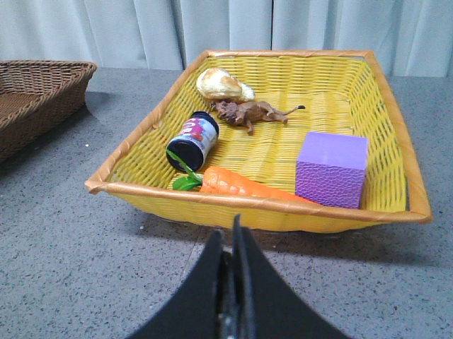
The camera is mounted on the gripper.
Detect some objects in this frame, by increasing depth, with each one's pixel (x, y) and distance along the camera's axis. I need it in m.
1. purple cube: [330, 171]; 0.317 m
2. orange carrot: [216, 179]; 0.345 m
3. dark blue can: [198, 135]; 0.417 m
4. cream and brown toy food: [216, 83]; 0.498 m
5. yellow tray: [342, 92]; 0.577 m
6. brown wicker basket: [36, 97]; 0.649 m

